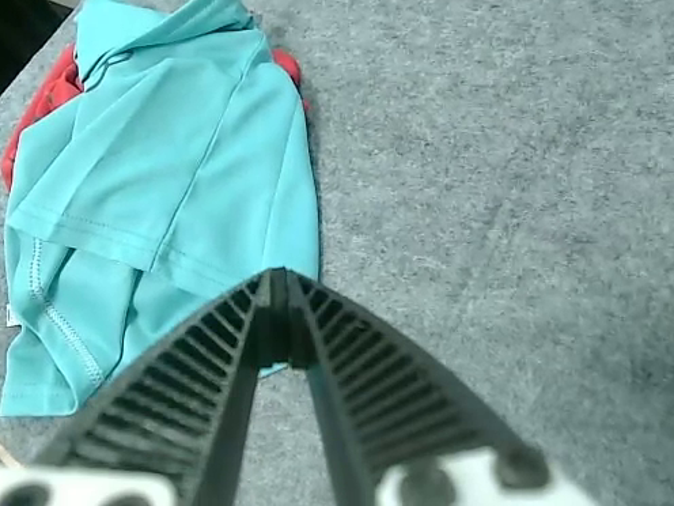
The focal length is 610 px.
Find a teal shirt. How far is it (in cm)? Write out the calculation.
Position in the image: (163, 180)
Edges: (7, 199), (317, 199)
Apparent size = 317 - 7 = 310 px
True size ≈ 17.4 cm
Depth = focal length × true size / apparent size = 610 × 17.4 / 310 = 34.2 cm
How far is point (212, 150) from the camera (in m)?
0.353
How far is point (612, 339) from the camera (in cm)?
27.5
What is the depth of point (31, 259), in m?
0.341
